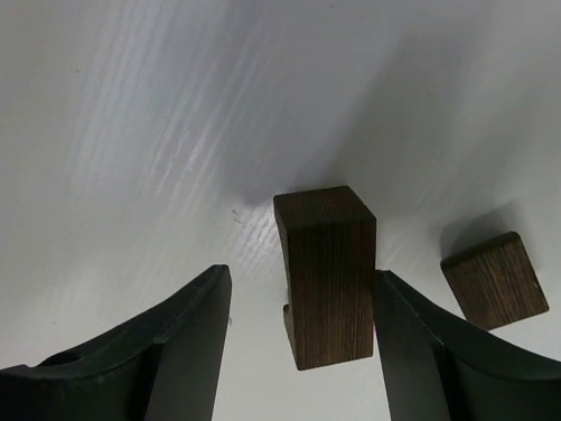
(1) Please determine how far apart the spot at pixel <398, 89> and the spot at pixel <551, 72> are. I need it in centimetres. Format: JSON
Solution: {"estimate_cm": 5.0}
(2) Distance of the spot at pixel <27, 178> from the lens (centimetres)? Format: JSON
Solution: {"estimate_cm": 18.0}
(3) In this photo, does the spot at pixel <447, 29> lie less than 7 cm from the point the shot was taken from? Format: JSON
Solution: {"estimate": false}
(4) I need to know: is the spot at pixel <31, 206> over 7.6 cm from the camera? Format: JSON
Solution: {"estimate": true}
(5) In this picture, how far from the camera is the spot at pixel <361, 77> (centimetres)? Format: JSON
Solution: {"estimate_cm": 14.8}
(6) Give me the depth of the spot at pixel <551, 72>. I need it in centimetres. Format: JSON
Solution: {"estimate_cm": 13.9}
